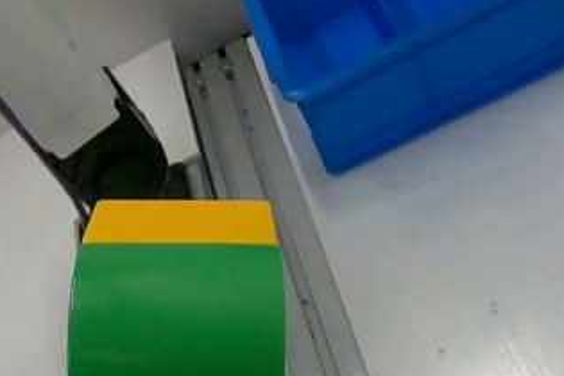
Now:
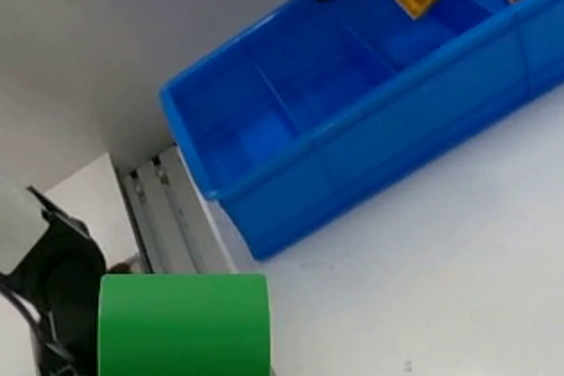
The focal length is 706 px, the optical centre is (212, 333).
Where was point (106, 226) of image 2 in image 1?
[166, 120]
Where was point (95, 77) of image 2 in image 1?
out of view
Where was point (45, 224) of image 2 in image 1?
[116, 113]
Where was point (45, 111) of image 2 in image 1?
out of view
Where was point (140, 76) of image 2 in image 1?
out of view
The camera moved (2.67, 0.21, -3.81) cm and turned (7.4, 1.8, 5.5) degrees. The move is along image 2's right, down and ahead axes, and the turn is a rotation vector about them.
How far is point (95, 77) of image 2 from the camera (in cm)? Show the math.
Same point in image 1: out of view, so can't triangulate
Depth ≈ 73.3 cm
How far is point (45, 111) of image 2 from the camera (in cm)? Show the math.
Same point in image 1: out of view, so can't triangulate
Depth ≈ 74.4 cm
